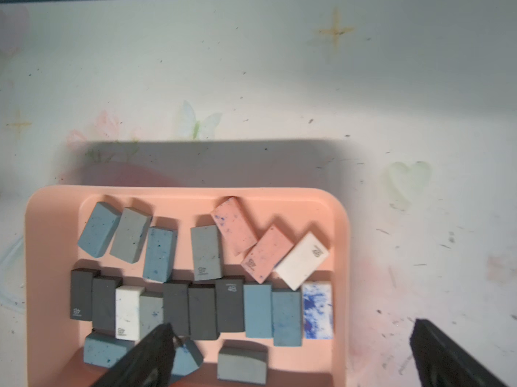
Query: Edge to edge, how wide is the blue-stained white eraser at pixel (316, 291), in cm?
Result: 2.5 cm.
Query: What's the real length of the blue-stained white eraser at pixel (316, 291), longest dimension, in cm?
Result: 4.7 cm.
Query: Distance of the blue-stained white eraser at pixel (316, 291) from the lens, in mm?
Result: 212 mm.
